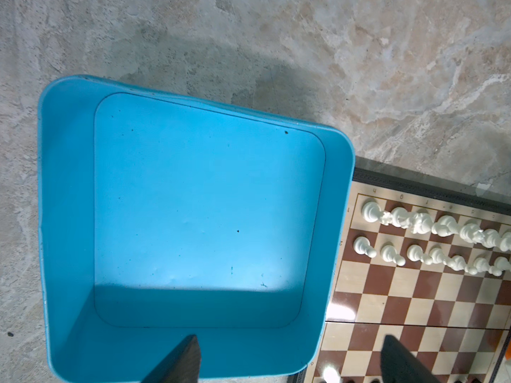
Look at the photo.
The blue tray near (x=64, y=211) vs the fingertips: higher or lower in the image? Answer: higher
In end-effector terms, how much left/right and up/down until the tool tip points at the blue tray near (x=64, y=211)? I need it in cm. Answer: 14.1 cm left, 1.9 cm up
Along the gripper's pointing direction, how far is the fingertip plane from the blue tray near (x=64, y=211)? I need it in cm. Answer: ~7.5 cm
